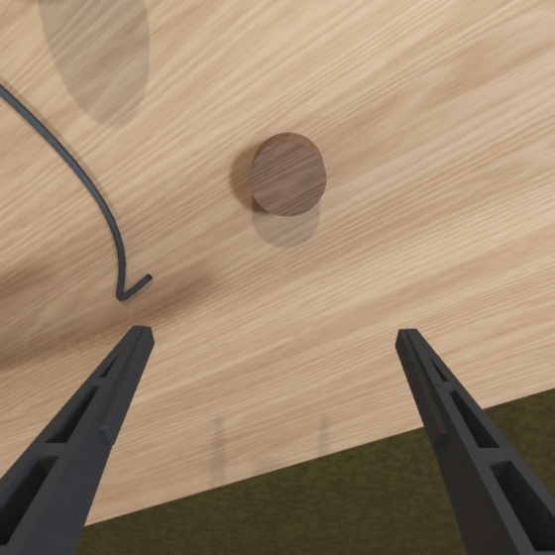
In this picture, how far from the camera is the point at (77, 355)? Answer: 34.9 centimeters
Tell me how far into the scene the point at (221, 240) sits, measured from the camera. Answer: 27.4 centimeters
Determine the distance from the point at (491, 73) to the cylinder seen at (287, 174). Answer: 12.7 centimeters
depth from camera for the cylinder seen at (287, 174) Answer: 22.2 centimeters
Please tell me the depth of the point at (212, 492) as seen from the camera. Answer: 220.1 centimeters
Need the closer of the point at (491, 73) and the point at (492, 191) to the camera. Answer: The point at (491, 73)
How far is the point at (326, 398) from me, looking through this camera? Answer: 37.7 centimeters
